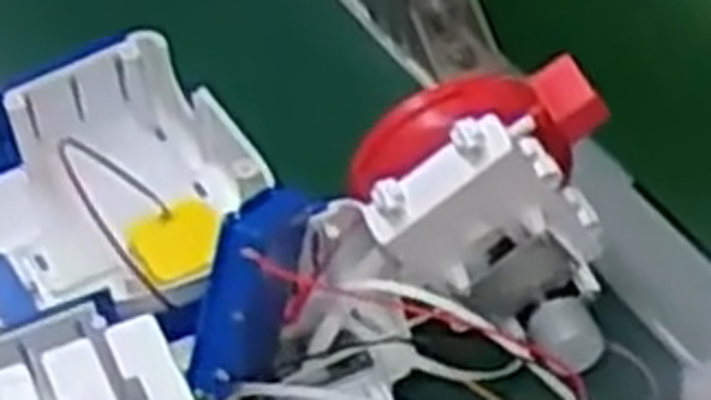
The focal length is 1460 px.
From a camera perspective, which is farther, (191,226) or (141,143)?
(141,143)

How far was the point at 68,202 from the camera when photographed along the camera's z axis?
632 millimetres

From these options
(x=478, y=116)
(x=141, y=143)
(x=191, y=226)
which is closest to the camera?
(x=478, y=116)

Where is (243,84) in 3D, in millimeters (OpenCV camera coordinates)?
(-87, -90, 1139)

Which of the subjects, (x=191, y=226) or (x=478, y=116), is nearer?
(x=478, y=116)

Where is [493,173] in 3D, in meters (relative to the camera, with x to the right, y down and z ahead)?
(0.048, -0.009, 0.518)

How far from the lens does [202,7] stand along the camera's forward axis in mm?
1113

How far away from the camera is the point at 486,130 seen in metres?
0.521

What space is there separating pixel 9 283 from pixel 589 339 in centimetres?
24.0

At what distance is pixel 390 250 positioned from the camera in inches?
20.86

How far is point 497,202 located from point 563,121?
37 millimetres

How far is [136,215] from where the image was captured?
1.939ft

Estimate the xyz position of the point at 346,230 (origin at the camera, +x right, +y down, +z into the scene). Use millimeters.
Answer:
(-3, 12, 550)

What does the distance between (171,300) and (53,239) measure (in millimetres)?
83

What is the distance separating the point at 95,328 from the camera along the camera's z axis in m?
0.515

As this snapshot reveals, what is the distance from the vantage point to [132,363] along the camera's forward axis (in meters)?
0.500

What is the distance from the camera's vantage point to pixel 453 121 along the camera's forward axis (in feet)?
1.751

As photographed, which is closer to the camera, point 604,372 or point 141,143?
point 604,372

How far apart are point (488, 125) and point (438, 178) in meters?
0.026

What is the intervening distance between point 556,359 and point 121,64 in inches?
9.21

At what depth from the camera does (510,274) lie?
1.777 feet

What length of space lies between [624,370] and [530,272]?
5.8 centimetres

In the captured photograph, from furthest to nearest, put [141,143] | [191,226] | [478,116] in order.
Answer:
[141,143], [191,226], [478,116]
